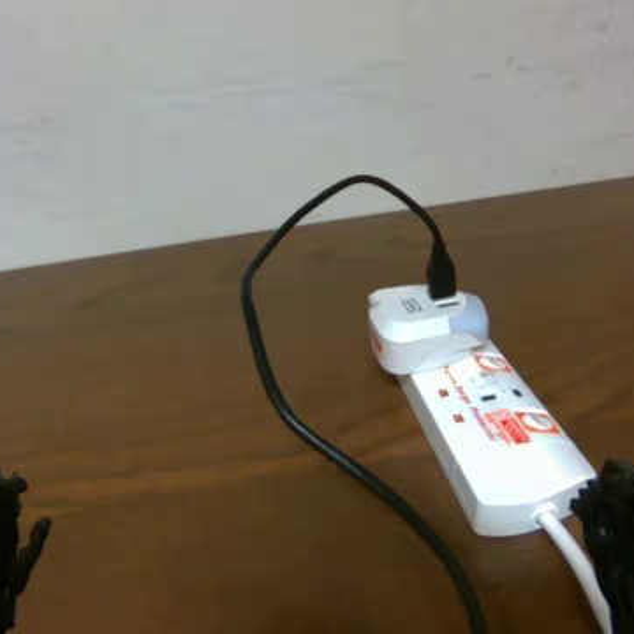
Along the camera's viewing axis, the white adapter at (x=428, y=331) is 0.338 m out.
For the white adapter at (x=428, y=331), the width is 0.069 m.
